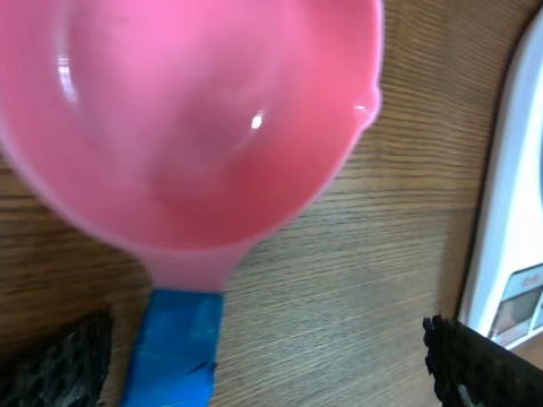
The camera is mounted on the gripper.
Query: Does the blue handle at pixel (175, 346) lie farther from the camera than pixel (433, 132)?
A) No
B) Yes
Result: A
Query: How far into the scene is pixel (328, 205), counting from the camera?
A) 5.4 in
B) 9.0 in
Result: A
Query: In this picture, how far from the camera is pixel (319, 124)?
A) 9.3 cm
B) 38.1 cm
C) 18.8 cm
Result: A
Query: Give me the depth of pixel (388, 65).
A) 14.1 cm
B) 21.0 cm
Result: A
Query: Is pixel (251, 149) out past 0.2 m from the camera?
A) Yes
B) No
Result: B
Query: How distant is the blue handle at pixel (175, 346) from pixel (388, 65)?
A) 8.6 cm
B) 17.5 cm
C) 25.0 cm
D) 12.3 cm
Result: D
